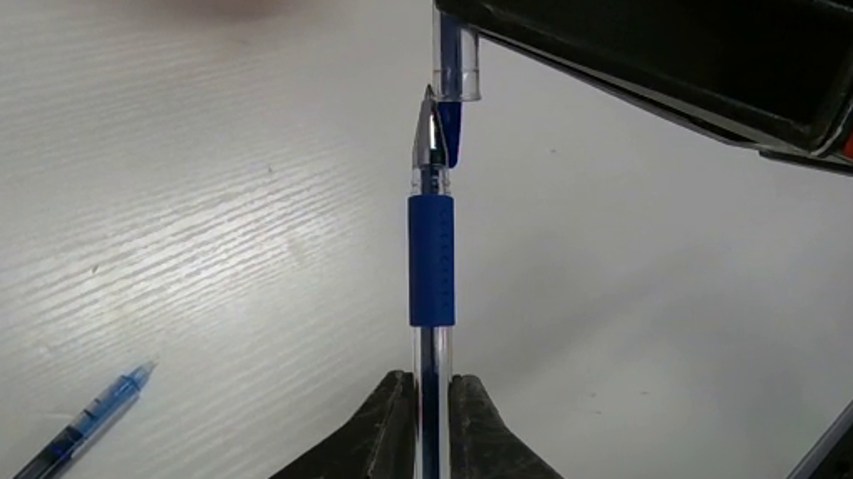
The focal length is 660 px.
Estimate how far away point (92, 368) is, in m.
0.242
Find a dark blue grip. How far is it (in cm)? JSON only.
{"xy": [429, 209], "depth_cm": 14.2}
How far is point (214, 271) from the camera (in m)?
0.273
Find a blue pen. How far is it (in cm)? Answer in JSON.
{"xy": [117, 398], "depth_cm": 23.7}
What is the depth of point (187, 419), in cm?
25.1
